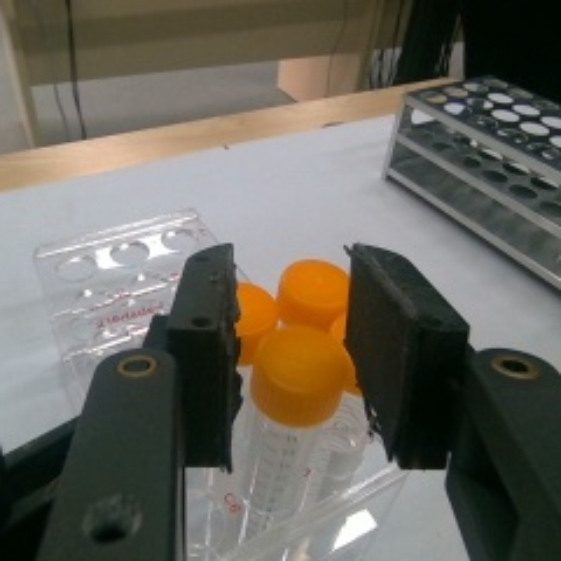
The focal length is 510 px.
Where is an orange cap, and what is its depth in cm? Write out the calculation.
Pixel: (300, 361)
Endpoints: (282, 423), (314, 330)
Size in the image = sqrt((314 - 282)**2 + (423 - 330)**2) = 98 px
True size ~ 2.0 cm
Depth = focal length * true size / size in the image = 510 * 2.0 / 98 = 10.4 cm
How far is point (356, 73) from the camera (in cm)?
175.9
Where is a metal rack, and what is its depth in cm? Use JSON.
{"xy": [541, 211], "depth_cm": 31.5}
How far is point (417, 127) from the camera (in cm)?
39.3
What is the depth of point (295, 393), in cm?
9.6
